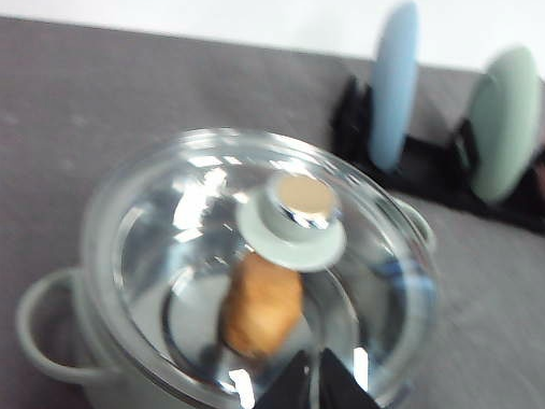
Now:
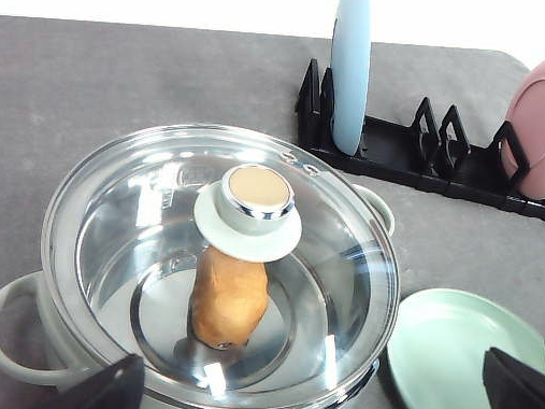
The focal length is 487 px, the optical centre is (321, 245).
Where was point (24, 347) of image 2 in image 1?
[50, 343]
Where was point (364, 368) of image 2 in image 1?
[399, 385]
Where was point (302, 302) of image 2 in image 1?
[333, 317]
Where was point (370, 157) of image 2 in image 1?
[405, 174]
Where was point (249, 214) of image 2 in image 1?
[294, 221]
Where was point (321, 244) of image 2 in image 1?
[356, 259]
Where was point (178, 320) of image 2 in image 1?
[207, 324]
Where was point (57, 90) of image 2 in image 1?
[101, 95]
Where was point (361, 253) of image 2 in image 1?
[398, 269]
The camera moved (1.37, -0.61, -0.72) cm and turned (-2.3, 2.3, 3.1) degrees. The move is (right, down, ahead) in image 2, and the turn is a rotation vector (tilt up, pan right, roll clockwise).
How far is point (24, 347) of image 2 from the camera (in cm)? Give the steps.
Match in image 1: (50, 343)
Lens distortion: small
Corrected for the turn = (50, 343) rotated by (2.3, -2.3, -3.1) degrees = (31, 340)
Shift in x = 31 - 24 = 7 px, too small to triangulate
Estimated depth: about 38.8 cm
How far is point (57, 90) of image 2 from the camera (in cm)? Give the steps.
Match in image 1: (101, 95)
Lens distortion: small
Corrected for the turn = (101, 95) rotated by (2.3, -2.3, -3.1) degrees = (65, 83)
Shift in x = 65 - 57 = 8 px, too small to triangulate
Estimated depth: about 57.8 cm
